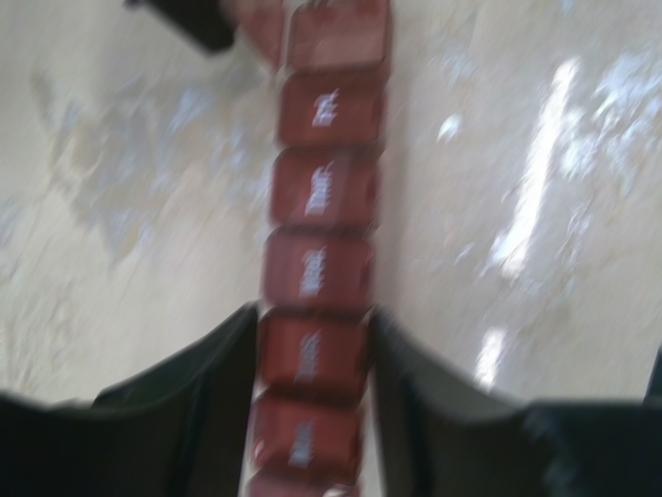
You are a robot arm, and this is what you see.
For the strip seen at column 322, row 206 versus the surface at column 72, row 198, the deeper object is the surface at column 72, row 198.
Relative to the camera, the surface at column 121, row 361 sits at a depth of 22.2 centimeters.
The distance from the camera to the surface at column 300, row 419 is 13.7 centimeters.
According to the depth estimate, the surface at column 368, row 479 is 19.9 centimeters from the camera.
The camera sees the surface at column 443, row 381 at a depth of 8.2 centimeters.
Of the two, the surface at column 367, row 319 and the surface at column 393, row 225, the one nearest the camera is the surface at column 367, row 319.
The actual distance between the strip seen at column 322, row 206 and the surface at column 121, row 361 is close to 16.2 centimeters.
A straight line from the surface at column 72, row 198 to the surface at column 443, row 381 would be 22.7 centimeters long.
